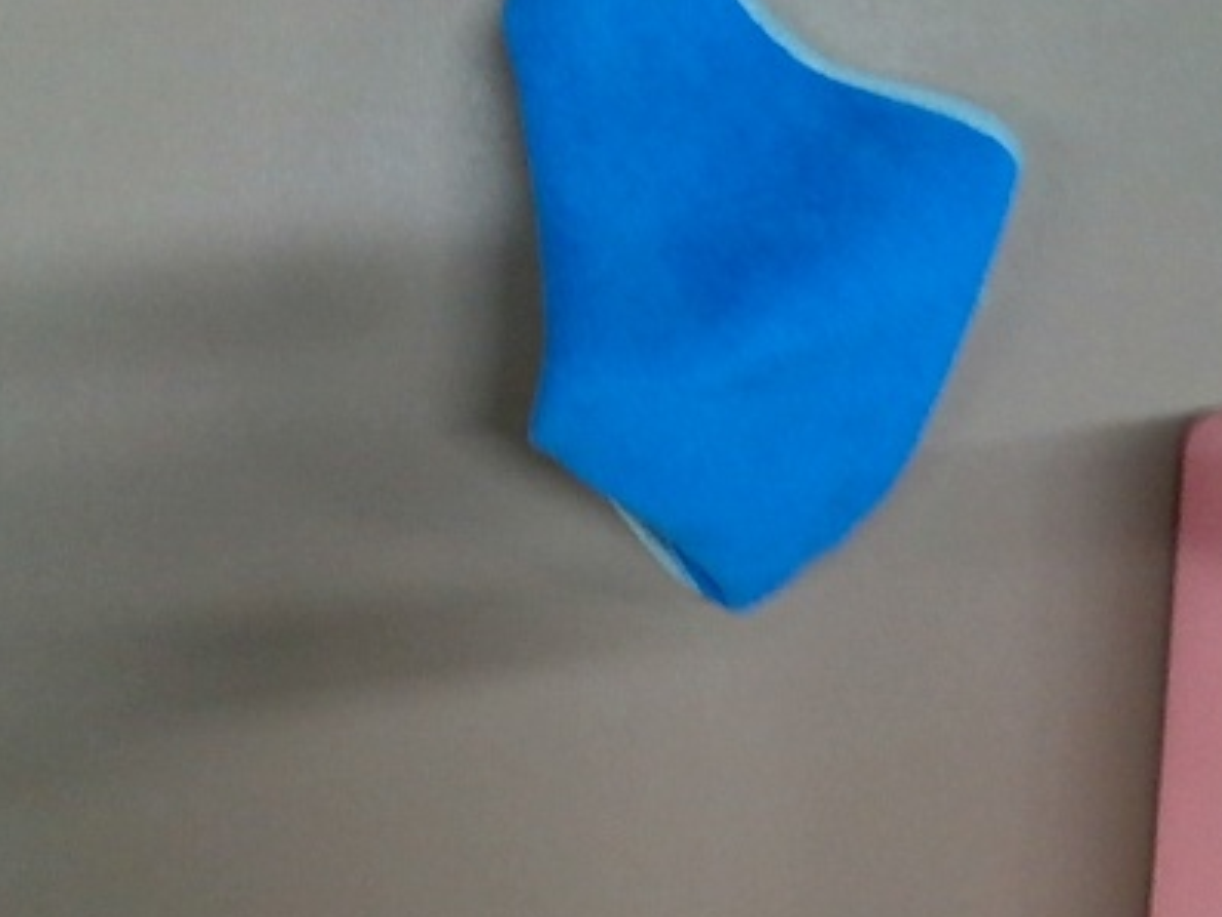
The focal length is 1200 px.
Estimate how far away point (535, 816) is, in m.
0.396
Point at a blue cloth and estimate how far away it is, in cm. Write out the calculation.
Pixel: (766, 223)
Edge pixels: (520, 87), (923, 418)
Apparent size = sqrt((923 - 520)**2 + (418 - 87)**2) = 522 px
Actual size ~ 14.2 cm
Depth = focal length * actual size / apparent size = 1200 * 14.2 / 522 = 32.6 cm
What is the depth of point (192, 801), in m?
0.383
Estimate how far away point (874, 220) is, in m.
0.308
